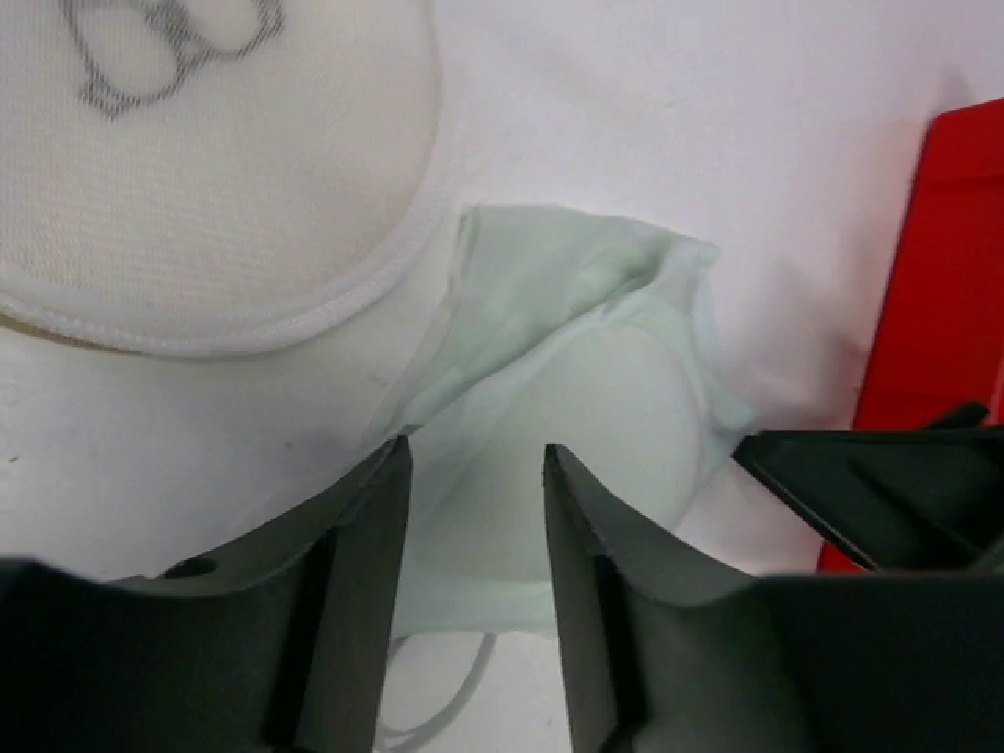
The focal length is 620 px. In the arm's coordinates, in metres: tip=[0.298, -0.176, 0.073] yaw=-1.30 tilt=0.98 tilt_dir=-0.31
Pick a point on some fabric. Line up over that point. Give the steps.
Fabric: at (567, 341)
Going straight down, the gripper lands at: (362, 417)
Gap right in the image ~ 0.076 m
Gap up in the image ~ 0.024 m
Image right, in the arm's axes = (cos(yaw), sin(yaw)) = (cos(-1.30), sin(-1.30)) = (0.267, -0.964)
Image up, in the arm's axes = (-sin(yaw), cos(yaw)) = (0.964, 0.267)
Move = gap right * image right + gap up * image up = 0.076 * (0.267, -0.964) + 0.024 * (0.964, 0.267) = (0.043, -0.067) m
New position = tip + move = (0.298, -0.176) + (0.043, -0.067) = (0.341, -0.243) m
Length of the move = sqrt(0.043**2 + (-0.067)**2) = 0.080 m
Lined up to begin with (within 0.02 m)? 0.080 >= 0.02, so no
